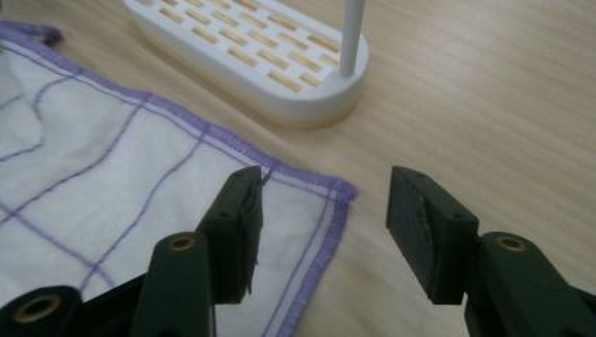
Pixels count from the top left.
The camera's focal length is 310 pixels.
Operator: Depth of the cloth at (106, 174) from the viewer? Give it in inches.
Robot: Maybe 6.3 in.
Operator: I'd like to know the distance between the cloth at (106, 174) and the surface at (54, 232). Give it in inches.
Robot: That's roughly 1.4 in.
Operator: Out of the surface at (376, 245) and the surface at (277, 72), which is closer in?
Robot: Should be the surface at (376, 245).
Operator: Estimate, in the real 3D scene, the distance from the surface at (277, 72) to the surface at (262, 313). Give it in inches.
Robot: My estimate is 4.8 in.
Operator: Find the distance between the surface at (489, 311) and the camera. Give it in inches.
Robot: It's roughly 2.4 in from the lens.
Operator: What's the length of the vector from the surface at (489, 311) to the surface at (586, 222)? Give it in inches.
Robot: It comes to 4.8 in.
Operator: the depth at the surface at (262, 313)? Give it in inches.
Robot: 5.1 in from the camera.
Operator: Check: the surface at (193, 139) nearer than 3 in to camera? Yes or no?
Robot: no
